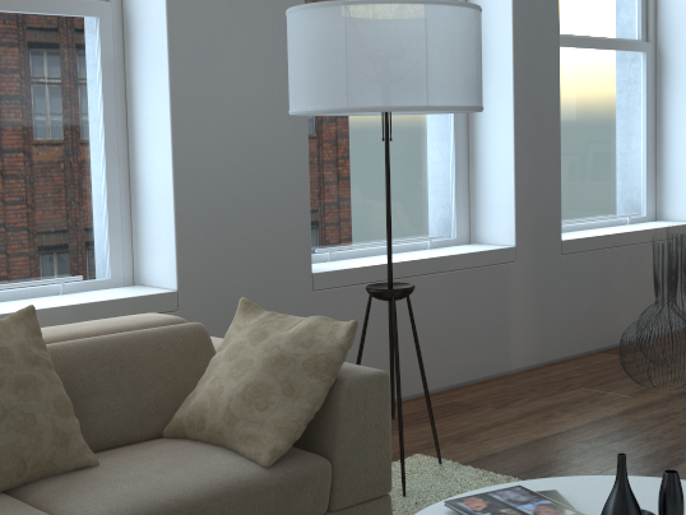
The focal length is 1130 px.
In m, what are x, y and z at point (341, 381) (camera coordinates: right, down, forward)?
(0.00, 0.36, 3.27)

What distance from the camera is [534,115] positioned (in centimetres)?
599

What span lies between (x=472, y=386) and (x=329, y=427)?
8.33ft

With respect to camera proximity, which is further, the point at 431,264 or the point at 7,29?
the point at 431,264

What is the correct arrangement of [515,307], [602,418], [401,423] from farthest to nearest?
[515,307], [602,418], [401,423]

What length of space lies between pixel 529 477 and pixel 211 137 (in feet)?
6.09

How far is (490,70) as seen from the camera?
5.98m

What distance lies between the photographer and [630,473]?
4.19 metres

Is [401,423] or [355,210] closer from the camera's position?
[401,423]

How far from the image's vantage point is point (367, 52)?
3.70 meters

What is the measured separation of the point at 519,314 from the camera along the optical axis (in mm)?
6009

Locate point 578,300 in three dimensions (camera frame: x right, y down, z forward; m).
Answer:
(1.33, 0.24, 6.34)

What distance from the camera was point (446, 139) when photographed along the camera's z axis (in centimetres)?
604

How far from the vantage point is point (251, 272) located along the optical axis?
4.83 meters

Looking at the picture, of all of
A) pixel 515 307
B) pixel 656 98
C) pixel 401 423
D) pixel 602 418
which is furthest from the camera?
pixel 656 98

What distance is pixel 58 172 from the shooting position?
458cm

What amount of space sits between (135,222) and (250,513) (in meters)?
2.03

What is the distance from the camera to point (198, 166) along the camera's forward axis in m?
4.62

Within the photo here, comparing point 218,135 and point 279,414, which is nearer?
point 279,414

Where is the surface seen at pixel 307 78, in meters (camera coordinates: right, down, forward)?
(-0.12, -0.61, 3.83)

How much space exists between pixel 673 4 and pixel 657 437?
11.6 ft

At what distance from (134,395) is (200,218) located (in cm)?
134

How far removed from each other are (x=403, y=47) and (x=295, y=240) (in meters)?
1.47
